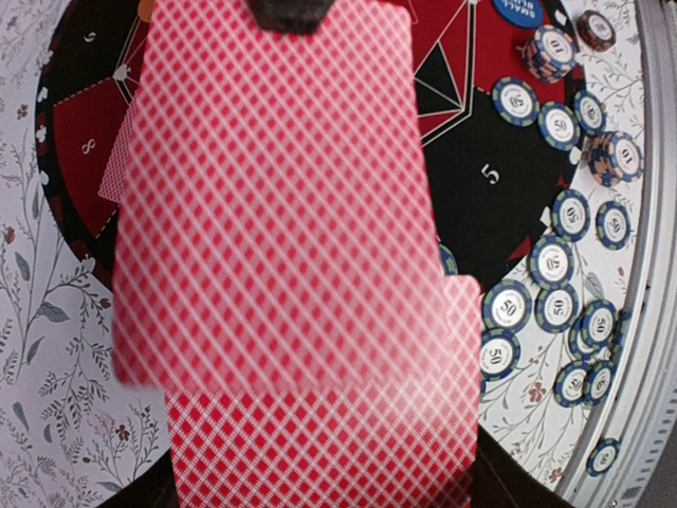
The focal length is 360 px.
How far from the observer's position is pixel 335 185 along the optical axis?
65mm

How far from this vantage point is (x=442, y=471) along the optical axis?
64 millimetres

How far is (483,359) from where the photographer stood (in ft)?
0.741

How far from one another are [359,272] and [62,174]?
0.946 feet

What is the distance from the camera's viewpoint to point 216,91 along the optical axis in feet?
0.202

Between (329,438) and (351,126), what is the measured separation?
60 mm

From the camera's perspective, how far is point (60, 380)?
9.08 inches

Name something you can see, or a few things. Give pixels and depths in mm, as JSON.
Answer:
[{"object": "red-backed cards", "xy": [286, 233], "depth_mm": 61}]

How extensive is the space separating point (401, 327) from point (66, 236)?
11.05 inches

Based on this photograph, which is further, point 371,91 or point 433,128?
point 433,128

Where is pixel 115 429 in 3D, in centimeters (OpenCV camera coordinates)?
(-17.8, 14.6, 23.0)

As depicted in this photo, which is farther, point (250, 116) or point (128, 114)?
point (128, 114)

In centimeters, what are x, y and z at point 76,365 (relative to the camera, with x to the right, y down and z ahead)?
(-21.0, 9.5, 23.1)

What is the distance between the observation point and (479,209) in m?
0.229

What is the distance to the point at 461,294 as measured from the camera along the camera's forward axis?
6.8 cm

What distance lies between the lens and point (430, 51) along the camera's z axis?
0.756 feet
